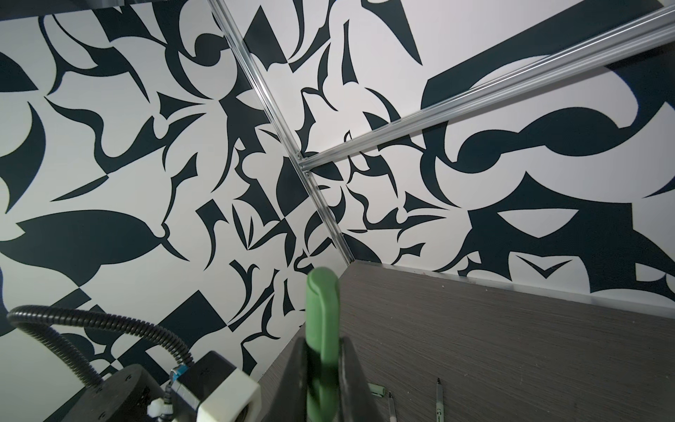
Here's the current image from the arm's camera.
lens-to-surface at (111, 62) distance	56 cm.
the surface at (76, 296) camera distance	51 cm.
the surface at (456, 409) vs the surface at (281, 48) farther	The surface at (281, 48).
the surface at (316, 107) distance from viewpoint	67 cm.
lens-to-surface at (603, 120) distance	34 cm.
depth reading for the surface at (256, 286)	76 cm.
